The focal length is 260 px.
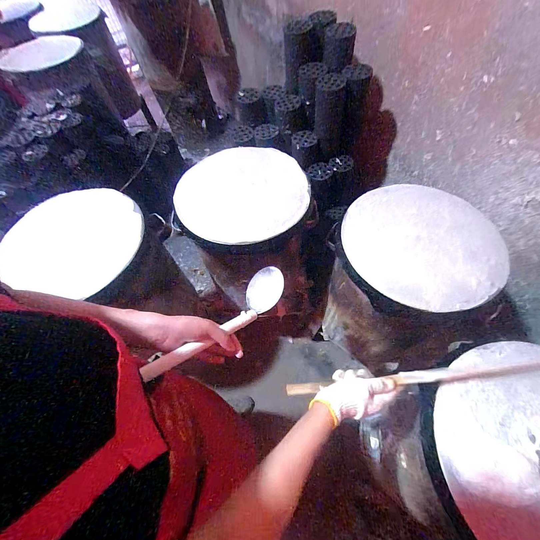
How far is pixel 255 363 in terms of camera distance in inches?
50.97

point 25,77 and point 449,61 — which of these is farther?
point 25,77

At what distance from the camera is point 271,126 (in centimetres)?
103.3

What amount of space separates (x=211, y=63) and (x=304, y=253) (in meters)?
1.335

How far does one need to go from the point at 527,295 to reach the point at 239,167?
1.213m

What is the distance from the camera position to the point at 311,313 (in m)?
1.048

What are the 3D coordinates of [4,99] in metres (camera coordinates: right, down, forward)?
(-1.233, -0.792, 1.213)

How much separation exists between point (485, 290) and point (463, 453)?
322 mm

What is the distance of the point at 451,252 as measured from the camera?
2.013 ft

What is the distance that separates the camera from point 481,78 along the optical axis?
32.00 inches

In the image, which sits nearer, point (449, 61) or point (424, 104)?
point (449, 61)

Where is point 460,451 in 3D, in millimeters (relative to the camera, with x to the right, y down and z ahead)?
(313, 299, 429)

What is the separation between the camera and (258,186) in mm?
764

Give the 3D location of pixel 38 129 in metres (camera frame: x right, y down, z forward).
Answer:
(-0.999, -0.604, 1.127)

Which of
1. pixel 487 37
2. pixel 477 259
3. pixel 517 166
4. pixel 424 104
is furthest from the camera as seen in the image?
pixel 424 104

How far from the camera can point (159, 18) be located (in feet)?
4.150

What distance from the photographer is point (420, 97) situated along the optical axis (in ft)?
3.194

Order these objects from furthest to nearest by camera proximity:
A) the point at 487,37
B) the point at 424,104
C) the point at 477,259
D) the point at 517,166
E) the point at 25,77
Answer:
1. the point at 25,77
2. the point at 424,104
3. the point at 517,166
4. the point at 487,37
5. the point at 477,259

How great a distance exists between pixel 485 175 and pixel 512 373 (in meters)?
0.770

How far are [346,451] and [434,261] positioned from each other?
67.1 cm

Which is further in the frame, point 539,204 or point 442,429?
point 539,204

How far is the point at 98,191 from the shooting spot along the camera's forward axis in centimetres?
75.9

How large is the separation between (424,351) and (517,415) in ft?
1.106
